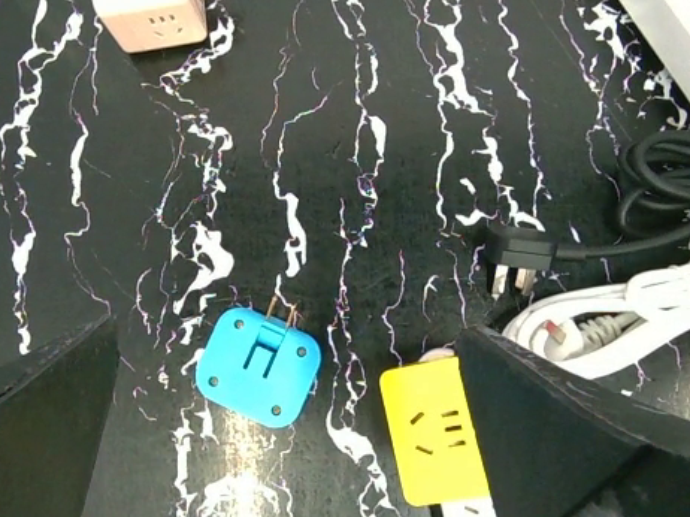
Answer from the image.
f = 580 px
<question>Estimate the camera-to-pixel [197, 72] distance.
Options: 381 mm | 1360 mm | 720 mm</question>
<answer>381 mm</answer>
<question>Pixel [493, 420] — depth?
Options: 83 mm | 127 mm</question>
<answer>127 mm</answer>
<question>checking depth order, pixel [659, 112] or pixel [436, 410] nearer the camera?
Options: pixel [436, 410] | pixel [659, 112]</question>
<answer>pixel [436, 410]</answer>
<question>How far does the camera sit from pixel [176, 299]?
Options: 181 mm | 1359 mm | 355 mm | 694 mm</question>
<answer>355 mm</answer>
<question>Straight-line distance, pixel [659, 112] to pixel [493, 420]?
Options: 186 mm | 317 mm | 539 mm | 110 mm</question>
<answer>317 mm</answer>
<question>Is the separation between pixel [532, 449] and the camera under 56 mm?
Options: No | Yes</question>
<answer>No</answer>
